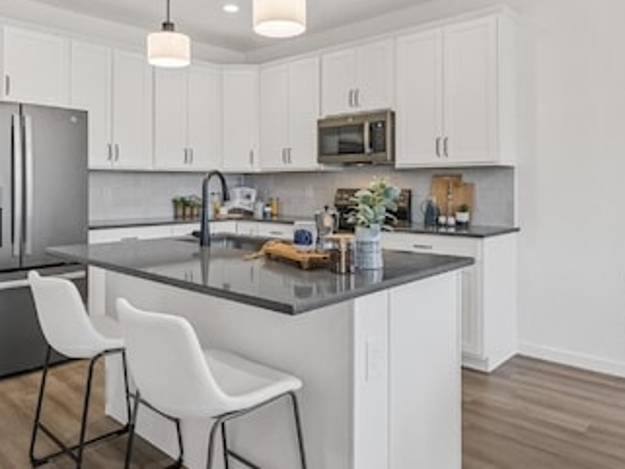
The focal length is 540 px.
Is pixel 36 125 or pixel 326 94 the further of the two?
pixel 326 94

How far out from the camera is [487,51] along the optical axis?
3.70 metres

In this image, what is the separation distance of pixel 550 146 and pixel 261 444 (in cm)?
283

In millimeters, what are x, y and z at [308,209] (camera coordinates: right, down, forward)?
(-46, -266, 5361)

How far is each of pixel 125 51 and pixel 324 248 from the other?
10.3 feet

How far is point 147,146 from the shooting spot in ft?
15.5

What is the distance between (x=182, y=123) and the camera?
495 cm

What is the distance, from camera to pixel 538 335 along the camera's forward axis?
394 cm

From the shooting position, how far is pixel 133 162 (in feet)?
15.2

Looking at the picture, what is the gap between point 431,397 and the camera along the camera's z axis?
2.17m

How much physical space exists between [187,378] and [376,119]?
125 inches

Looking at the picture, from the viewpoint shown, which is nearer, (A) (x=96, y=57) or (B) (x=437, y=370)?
(B) (x=437, y=370)

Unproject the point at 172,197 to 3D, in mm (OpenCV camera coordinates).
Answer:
(-1390, -380, 5317)

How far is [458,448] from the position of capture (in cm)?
242

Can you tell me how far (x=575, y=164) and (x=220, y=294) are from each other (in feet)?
9.59

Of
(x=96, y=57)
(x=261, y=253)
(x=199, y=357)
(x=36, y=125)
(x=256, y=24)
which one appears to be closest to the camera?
(x=199, y=357)

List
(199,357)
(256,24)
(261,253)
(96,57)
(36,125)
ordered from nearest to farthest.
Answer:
(199,357)
(256,24)
(261,253)
(36,125)
(96,57)

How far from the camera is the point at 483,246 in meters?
3.57

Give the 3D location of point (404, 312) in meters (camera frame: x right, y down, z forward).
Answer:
(0.32, 0.27, 1.97)

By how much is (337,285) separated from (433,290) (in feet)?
1.86

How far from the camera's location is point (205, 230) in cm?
267

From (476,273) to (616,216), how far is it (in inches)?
37.2

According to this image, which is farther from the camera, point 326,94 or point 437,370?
point 326,94
